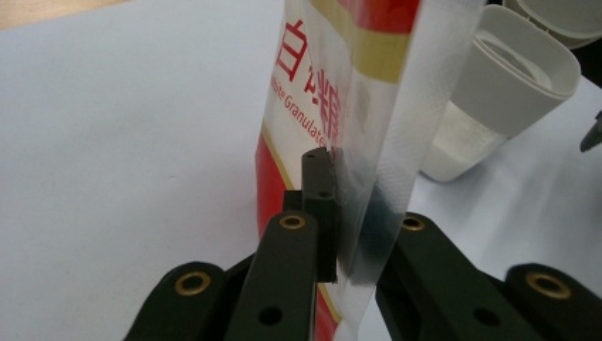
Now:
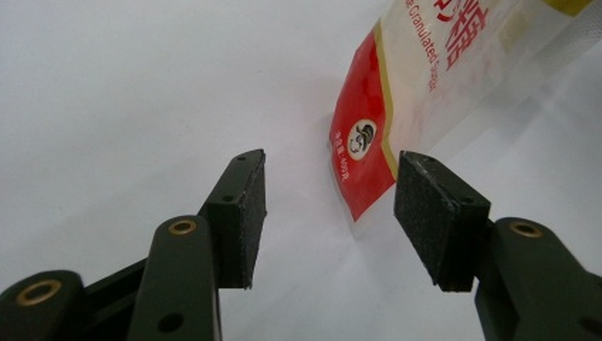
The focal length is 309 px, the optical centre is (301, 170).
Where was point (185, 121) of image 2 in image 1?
[66, 264]
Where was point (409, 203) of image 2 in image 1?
on the gripper
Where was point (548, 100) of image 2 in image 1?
[502, 165]
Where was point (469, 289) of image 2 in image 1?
on the gripper
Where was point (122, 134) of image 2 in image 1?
out of view
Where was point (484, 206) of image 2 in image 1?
on the gripper
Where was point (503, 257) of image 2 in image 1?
on the gripper
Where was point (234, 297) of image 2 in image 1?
out of view
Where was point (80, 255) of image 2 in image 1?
out of view
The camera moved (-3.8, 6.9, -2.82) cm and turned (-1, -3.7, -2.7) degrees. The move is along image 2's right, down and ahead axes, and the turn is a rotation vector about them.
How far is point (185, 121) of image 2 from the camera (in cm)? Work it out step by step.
Match in image 1: (66, 264)
Lens distortion: small
With the camera's turn undone = (66, 264) rotated by (1, 3.7, 2.7) degrees = (93, 244)
Parallax in y = 244 − 121 = 123 px
Pixels from centre = 244 − 170 = 74 px
Depth = (focal length × move down − pixels from centre × move ahead) ÷ parallax = (309 × 6.9 − 74 × (-2.82)) ÷ 123 = (2132.1 − (-208.68)) ÷ 123 = 2340.78 ÷ 123 = 19.0 cm
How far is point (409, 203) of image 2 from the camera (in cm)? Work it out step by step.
Match in image 1: it moves with the camera, so can't triangulate
Depth by eye ≈ 9.6 cm
